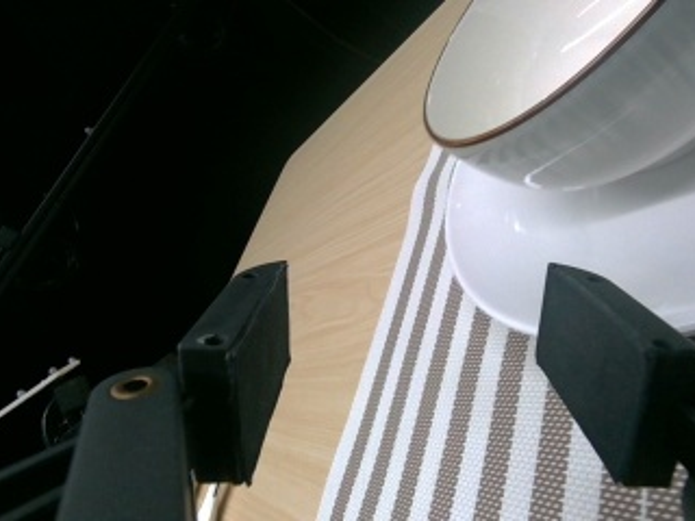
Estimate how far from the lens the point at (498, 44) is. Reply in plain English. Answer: The range from the camera to the point at (498, 44) is 188 mm.
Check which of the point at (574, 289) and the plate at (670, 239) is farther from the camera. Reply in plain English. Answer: In terms of distance to the camera, between the point at (574, 289) and the plate at (670, 239) the larger belongs to the plate at (670, 239).
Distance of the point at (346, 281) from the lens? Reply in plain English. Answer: Looking through the camera, the point at (346, 281) is about 356 mm away.
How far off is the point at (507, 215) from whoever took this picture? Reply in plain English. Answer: The z-distance from the camera to the point at (507, 215) is 207 mm.
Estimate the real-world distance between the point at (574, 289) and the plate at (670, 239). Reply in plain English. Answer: The distance separating the point at (574, 289) and the plate at (670, 239) is roughly 78 mm.
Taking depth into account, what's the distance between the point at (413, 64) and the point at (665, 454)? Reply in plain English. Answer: The Euclidean distance from the point at (413, 64) to the point at (665, 454) measures 468 mm.
